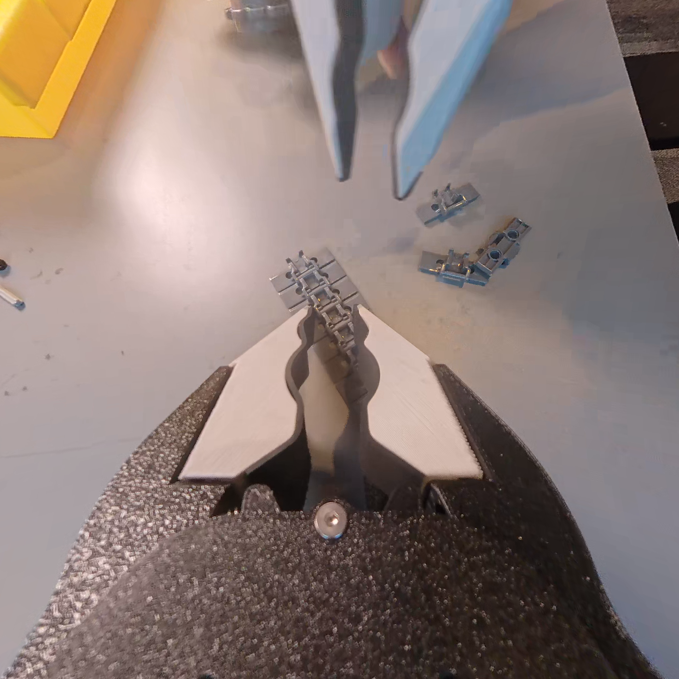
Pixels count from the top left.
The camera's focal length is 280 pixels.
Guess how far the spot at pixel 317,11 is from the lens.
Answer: The spot at pixel 317,11 sits about 4.0 inches away.
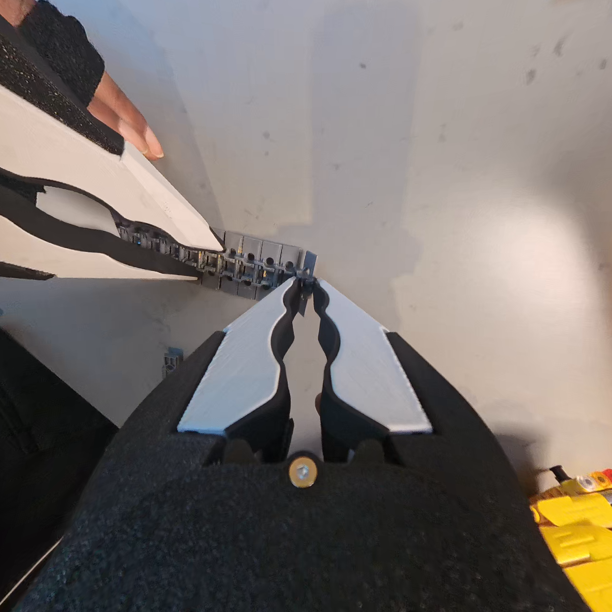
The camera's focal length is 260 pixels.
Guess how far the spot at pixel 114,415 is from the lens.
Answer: The spot at pixel 114,415 sits about 8.9 inches away.
